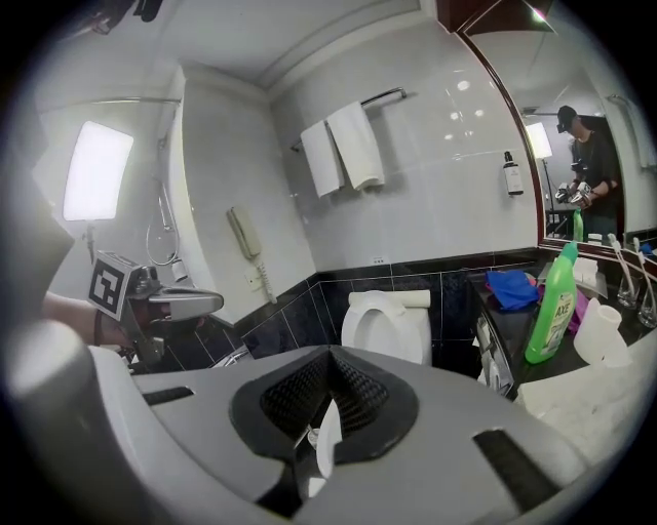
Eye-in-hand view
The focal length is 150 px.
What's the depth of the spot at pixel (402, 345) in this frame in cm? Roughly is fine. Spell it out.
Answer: Fifty-two centimetres.
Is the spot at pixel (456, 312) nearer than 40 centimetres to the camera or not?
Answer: No.
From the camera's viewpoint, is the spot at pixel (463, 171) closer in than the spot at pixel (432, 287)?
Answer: Yes.
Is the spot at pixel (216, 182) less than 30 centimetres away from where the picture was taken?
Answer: No.
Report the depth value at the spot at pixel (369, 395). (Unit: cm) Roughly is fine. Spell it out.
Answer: Six centimetres.
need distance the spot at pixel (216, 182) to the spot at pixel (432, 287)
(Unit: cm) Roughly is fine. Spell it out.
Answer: One hundred six centimetres.
